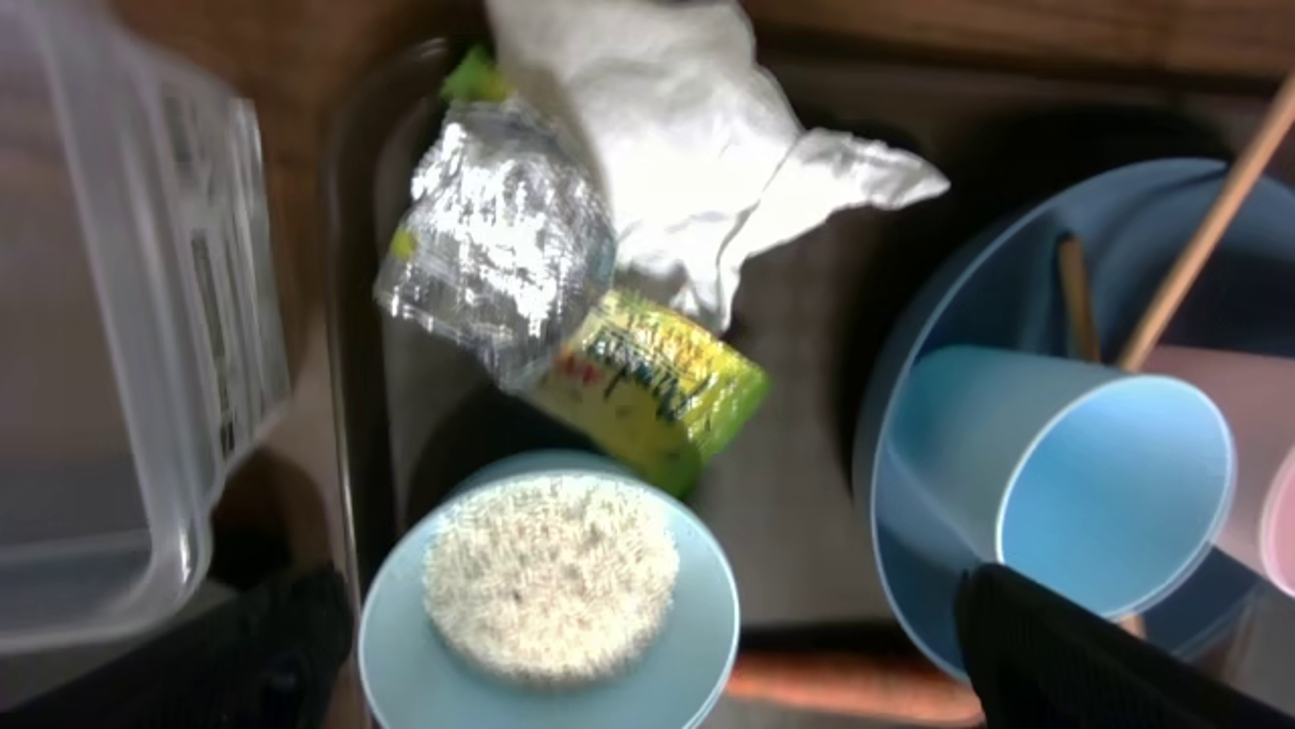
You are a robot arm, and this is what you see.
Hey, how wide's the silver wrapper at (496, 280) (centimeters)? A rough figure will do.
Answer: 7 centimeters.
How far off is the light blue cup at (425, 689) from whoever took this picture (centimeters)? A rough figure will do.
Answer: 23 centimeters.
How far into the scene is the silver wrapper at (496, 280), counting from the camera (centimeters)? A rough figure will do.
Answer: 21 centimeters.
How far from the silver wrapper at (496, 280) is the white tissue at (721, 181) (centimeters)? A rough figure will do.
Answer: 8 centimeters.
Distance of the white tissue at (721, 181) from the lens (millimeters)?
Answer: 210 millimeters.
